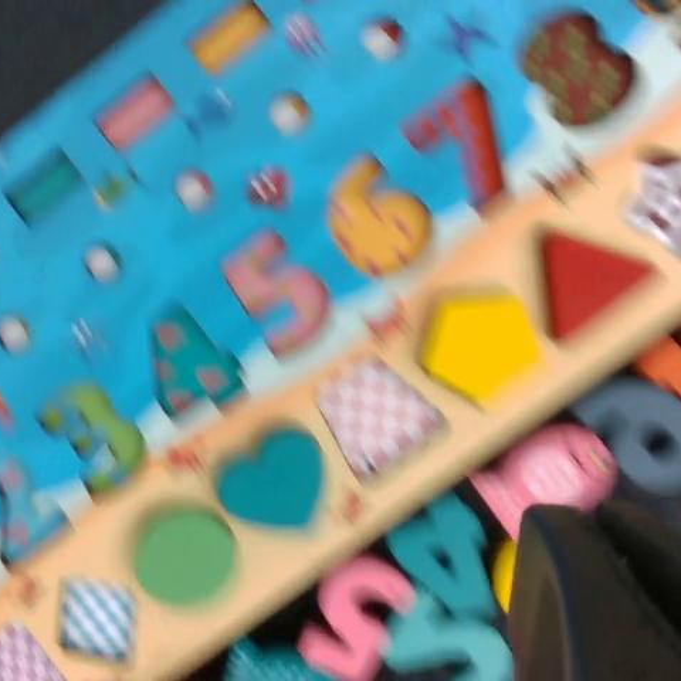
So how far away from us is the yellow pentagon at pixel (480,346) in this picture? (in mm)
271 mm.
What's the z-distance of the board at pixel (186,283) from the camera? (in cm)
28.3 cm.
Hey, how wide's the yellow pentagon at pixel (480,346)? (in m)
0.035 m.
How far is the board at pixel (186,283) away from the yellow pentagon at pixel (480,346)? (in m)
0.096 m.
